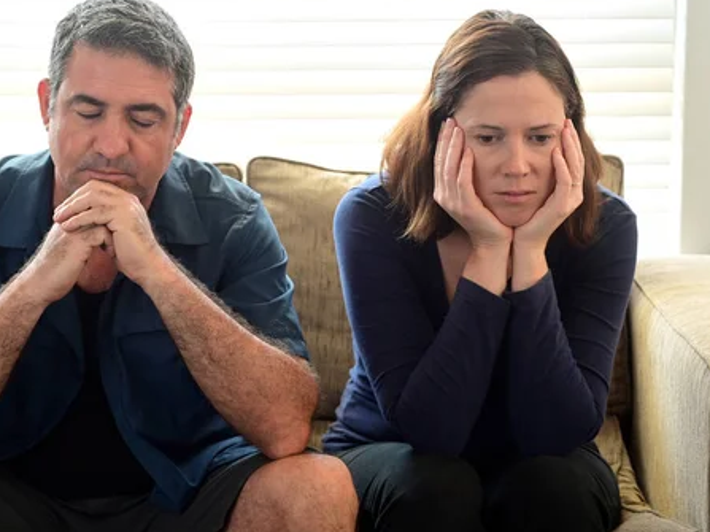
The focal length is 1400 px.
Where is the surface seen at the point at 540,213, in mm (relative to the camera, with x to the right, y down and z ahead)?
(270, -76, 2042)

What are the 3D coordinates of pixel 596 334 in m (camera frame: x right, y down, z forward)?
(0.36, 0.10, 2.08)

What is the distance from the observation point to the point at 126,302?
204cm

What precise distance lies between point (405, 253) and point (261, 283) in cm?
22

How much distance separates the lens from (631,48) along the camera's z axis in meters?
2.97

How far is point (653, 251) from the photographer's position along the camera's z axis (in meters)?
3.02

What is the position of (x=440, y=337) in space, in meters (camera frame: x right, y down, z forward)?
(0.12, 0.10, 1.98)

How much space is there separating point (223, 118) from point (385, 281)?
41.0 inches

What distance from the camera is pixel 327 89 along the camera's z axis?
2.98 meters

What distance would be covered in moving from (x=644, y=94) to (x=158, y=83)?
4.42 feet

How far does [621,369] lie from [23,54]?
1.42m

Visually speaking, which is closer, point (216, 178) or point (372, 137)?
point (216, 178)

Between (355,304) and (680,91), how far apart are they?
1155 millimetres

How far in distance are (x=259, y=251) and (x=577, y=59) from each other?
114cm

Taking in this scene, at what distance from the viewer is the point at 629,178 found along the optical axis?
9.88ft

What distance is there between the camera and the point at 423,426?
6.42 feet

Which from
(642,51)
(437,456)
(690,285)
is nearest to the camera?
(437,456)

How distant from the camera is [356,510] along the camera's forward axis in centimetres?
187

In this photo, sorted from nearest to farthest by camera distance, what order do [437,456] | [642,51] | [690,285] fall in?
[437,456]
[690,285]
[642,51]

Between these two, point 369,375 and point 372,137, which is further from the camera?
point 372,137

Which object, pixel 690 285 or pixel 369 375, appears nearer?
pixel 369 375

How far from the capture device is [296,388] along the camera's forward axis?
1968 mm

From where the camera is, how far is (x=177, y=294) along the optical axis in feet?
6.29
